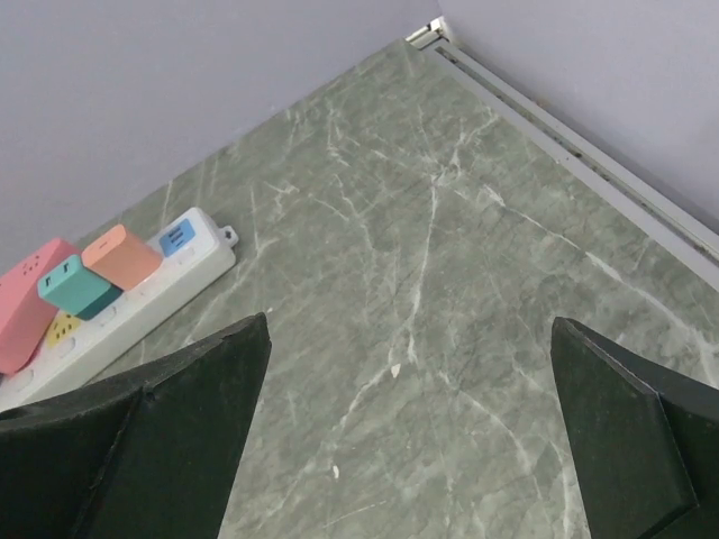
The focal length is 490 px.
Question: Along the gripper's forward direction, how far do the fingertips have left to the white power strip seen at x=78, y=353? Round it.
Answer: ~13cm

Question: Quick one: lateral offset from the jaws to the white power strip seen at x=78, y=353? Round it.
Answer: Left by 29cm

